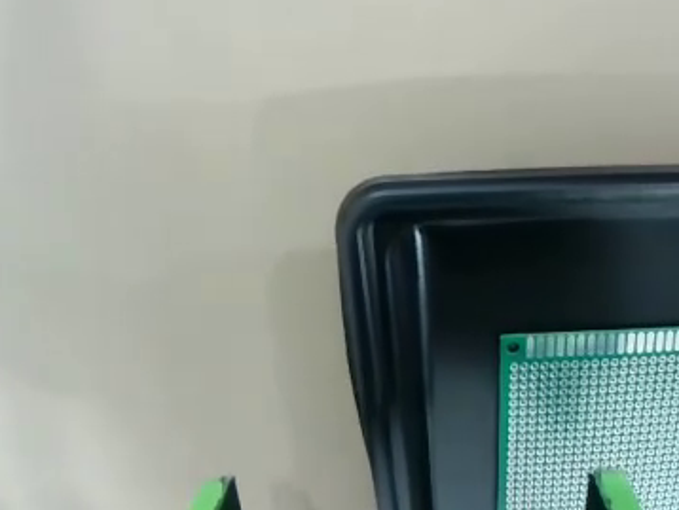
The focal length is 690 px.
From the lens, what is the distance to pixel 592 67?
0.456 ft

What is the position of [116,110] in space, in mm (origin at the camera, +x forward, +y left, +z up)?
(153, 53, 34)

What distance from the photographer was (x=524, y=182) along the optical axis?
11.7cm

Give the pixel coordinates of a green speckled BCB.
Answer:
[640,463]

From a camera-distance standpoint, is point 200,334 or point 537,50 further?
point 200,334

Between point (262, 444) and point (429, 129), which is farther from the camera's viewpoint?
point (262, 444)

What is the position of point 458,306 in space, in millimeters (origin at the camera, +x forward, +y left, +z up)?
(157, -27, -12)

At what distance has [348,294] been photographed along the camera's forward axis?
127 millimetres

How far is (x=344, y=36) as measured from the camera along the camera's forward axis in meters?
0.14

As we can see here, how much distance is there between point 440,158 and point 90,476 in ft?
0.44

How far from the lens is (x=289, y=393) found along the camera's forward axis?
17.0cm

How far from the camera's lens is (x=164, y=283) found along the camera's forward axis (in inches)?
6.47

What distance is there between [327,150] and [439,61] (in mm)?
31

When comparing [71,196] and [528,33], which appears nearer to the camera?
[528,33]

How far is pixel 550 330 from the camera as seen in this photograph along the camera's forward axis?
157mm

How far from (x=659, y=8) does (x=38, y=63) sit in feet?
0.47

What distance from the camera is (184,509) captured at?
185 mm
